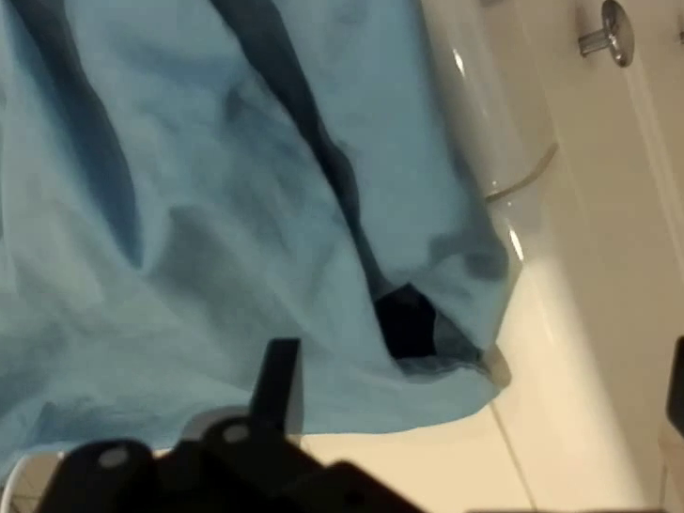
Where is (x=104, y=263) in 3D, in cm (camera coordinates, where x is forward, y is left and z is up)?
(26.6, 9.0, -0.3)

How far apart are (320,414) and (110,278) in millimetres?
102

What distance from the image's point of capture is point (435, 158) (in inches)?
8.09

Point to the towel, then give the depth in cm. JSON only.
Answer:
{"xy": [151, 214], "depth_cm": 21.9}

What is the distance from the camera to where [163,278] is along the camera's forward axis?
0.23 m

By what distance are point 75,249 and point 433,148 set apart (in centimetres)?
14.7

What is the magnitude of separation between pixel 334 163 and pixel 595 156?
0.436ft

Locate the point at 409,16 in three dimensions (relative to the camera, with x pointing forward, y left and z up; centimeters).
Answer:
(19.5, -1.9, 6.7)

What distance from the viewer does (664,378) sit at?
13.28 inches

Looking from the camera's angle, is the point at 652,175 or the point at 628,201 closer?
the point at 628,201

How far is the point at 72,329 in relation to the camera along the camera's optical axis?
35.5 centimetres

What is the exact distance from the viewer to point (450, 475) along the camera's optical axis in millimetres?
303

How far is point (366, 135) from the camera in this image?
0.21 m

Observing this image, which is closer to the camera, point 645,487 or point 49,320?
point 645,487

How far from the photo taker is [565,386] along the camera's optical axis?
252 millimetres

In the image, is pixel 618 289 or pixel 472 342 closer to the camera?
pixel 472 342

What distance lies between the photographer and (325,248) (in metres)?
0.21

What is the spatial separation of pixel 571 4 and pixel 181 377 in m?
0.25
